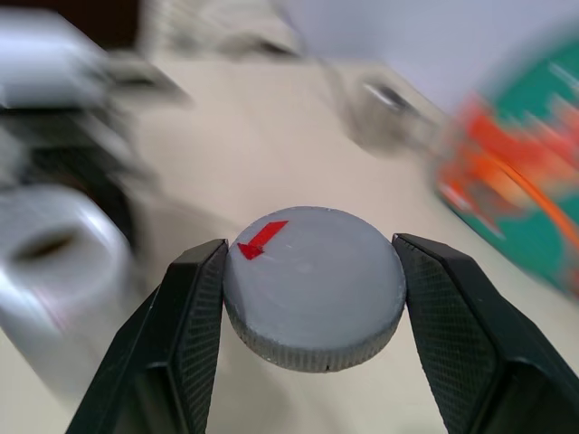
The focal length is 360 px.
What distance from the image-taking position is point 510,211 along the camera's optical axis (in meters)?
0.436

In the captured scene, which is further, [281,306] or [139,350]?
[281,306]

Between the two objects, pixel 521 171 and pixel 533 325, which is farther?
pixel 521 171

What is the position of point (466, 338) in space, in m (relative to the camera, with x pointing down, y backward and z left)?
(0.022, -0.064, -0.032)

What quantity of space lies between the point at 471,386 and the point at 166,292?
5.8 centimetres

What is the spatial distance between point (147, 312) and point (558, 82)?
0.498 m

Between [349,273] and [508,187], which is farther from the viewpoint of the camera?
[508,187]

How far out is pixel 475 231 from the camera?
1.548 ft

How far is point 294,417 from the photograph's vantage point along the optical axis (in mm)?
237

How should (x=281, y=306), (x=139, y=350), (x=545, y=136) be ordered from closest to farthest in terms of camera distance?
(x=139, y=350)
(x=281, y=306)
(x=545, y=136)

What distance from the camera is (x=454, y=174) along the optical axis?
0.481 metres

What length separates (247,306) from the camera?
85 mm

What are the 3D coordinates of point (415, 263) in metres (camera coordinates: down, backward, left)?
(0.011, -0.090, -0.032)

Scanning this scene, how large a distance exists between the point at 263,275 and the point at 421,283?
38 mm

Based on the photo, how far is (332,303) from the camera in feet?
0.279

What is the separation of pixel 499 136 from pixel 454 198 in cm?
9.3

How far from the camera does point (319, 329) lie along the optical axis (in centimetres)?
8.0

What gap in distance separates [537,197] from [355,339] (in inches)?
17.10

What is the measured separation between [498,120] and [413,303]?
0.449 m

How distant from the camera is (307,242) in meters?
0.100

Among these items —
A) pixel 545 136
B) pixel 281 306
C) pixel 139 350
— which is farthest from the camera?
pixel 545 136

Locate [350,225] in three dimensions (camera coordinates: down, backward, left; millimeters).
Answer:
(2, -105, -18)

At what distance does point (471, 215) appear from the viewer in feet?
1.552
